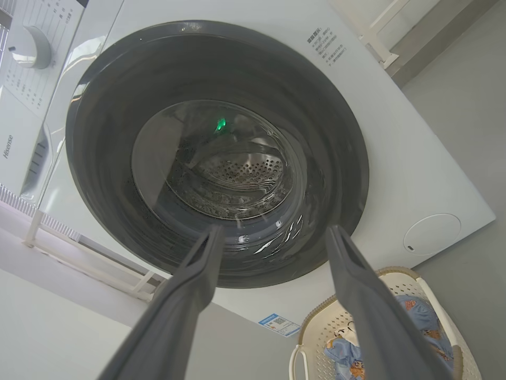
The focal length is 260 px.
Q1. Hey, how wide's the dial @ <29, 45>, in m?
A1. 0.058

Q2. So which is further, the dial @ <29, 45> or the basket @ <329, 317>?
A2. basket

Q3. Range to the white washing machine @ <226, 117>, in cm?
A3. 40.3

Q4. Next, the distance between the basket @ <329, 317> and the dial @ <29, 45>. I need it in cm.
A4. 68.6

